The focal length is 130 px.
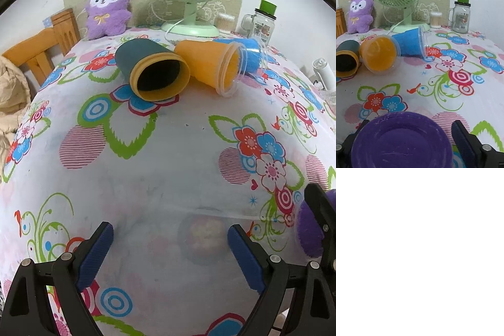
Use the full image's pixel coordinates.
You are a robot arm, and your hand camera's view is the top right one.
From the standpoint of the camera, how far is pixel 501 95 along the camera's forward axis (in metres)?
0.203

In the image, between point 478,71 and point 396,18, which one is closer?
point 478,71

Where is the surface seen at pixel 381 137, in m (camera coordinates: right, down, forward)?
(-0.020, 0.029, 0.061)

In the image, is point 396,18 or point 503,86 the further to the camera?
point 396,18

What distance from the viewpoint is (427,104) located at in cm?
18.7

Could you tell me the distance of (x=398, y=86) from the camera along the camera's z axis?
217 mm

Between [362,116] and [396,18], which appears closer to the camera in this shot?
[362,116]

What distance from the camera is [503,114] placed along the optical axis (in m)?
0.170

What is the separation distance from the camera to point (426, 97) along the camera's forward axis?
0.198m

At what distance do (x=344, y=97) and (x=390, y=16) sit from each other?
0.539m

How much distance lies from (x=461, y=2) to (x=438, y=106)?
0.465 meters

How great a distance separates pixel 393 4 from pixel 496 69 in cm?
39.9

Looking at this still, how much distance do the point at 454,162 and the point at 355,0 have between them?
69.2 centimetres

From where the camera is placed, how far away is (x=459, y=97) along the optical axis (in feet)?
0.652

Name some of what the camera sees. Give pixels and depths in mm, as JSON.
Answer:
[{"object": "purple cup", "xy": [401, 157], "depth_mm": 54}, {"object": "blue cup", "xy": [410, 44], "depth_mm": 270}, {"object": "small cotton-swab pot", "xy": [435, 19], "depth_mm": 522}, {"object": "purple plush toy", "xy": [360, 12], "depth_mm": 462}]

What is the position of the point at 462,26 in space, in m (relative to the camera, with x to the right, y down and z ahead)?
(0.184, -0.245, 0.479)

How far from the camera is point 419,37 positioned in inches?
10.18

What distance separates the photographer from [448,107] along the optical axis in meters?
0.182
